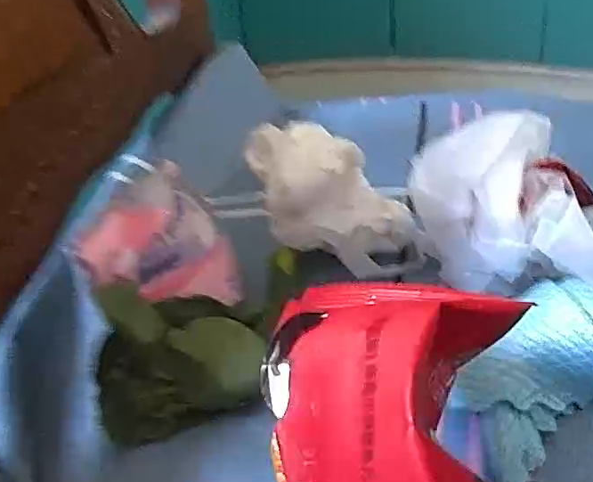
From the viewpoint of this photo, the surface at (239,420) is 7.5 in away.
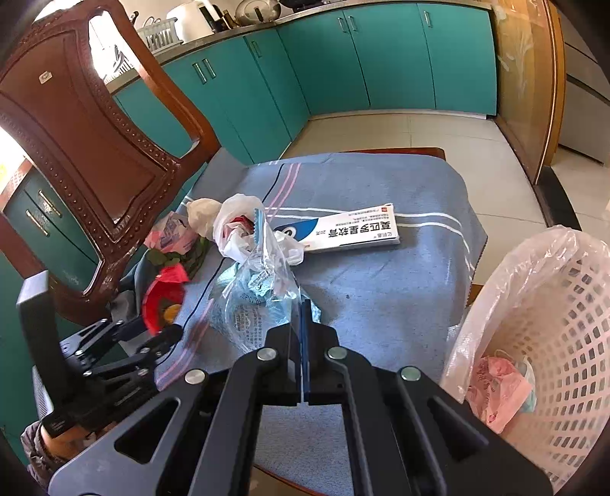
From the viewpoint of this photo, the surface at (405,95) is 43.0 in away.
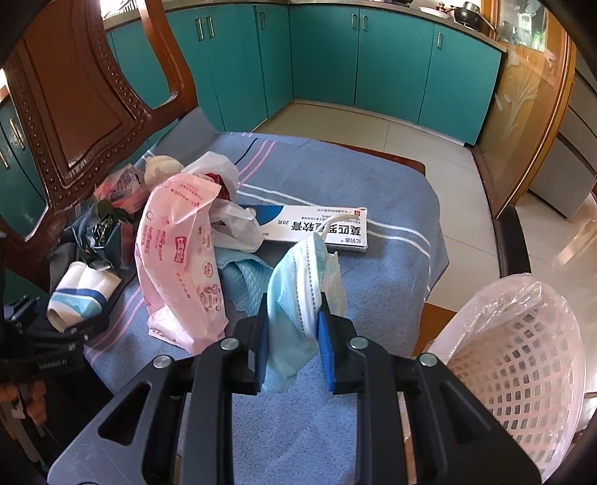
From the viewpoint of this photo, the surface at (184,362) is 2.7 in away.
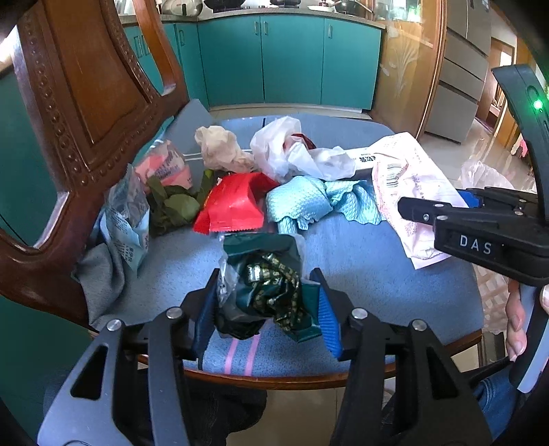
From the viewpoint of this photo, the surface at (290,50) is 41.8 in away.
